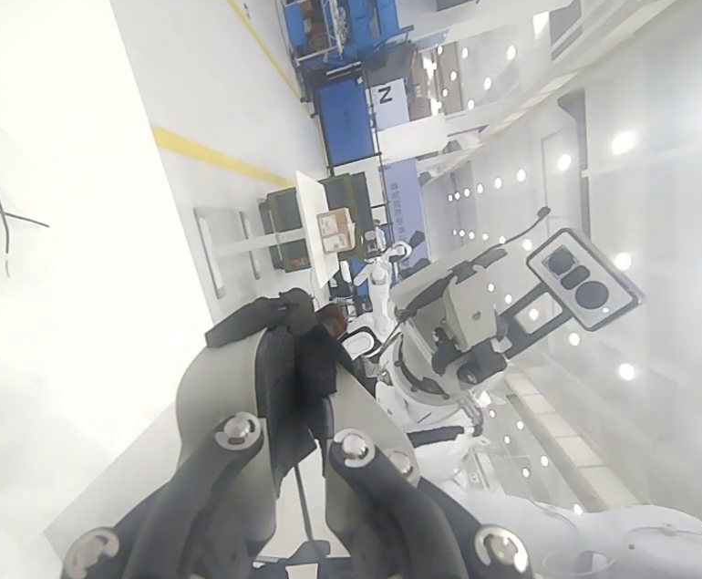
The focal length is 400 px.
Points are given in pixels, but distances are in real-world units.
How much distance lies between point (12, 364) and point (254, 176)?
10.162 feet

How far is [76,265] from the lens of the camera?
16.36 inches

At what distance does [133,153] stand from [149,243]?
127 millimetres

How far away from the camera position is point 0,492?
0.894ft

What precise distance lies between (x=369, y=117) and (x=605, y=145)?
3.012 meters

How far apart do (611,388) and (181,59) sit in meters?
6.393

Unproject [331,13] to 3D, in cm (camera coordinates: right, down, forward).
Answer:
(-28.2, -313.5, 518.8)

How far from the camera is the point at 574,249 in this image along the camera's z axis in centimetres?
29.0

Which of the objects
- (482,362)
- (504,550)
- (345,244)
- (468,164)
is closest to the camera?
(504,550)

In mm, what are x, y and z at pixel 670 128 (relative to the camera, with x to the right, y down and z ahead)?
(3418, -1681, 5129)

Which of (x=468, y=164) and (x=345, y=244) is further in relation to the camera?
(x=468, y=164)

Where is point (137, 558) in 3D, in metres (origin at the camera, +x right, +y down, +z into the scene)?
(-0.036, 0.046, 0.060)

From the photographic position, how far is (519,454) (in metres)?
6.456

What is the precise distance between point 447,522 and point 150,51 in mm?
2542

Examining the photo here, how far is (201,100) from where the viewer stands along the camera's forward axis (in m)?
2.528

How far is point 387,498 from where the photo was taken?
0.077 meters

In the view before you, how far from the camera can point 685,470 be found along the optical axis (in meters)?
5.111

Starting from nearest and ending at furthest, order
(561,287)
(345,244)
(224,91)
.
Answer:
(561,287)
(345,244)
(224,91)

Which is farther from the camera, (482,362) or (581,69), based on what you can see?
(581,69)

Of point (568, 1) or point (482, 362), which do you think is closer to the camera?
point (482, 362)

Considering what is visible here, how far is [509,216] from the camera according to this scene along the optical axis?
7.121m

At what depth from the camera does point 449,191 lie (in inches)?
278.17
